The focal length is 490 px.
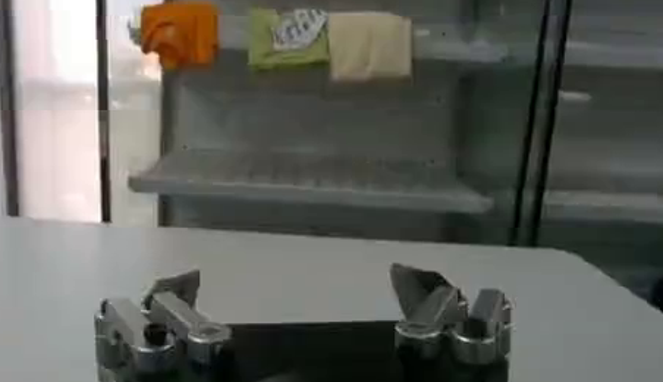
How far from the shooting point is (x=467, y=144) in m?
1.469

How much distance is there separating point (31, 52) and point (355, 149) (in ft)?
4.130

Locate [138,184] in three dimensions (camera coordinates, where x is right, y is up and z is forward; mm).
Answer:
(-479, 16, 1165)

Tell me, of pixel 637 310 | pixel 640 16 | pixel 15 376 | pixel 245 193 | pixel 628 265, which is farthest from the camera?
pixel 628 265

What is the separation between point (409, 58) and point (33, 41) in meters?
1.419

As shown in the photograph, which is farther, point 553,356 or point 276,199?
point 276,199

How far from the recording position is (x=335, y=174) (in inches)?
53.08

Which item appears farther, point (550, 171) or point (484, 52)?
point (550, 171)

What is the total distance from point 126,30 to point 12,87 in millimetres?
938

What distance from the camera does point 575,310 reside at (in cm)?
51.1

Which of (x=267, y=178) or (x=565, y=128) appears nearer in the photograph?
(x=267, y=178)

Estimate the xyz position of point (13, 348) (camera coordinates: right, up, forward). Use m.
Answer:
(-0.246, -0.122, 0.356)

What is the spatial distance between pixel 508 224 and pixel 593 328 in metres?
0.708

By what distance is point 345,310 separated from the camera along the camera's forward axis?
46.7cm

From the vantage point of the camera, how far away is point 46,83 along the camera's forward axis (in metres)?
1.719

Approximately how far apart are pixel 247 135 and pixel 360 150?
14.26 inches

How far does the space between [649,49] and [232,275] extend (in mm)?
1156

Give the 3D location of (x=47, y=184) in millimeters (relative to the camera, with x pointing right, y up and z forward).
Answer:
(-1109, 25, 1797)

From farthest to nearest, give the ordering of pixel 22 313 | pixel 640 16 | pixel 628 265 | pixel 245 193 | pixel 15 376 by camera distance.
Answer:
pixel 628 265, pixel 640 16, pixel 245 193, pixel 22 313, pixel 15 376

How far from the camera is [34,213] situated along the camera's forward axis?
1.814m

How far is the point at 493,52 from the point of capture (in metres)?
1.185

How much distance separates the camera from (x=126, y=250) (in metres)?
0.564

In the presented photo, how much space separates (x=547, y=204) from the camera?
3.969 feet
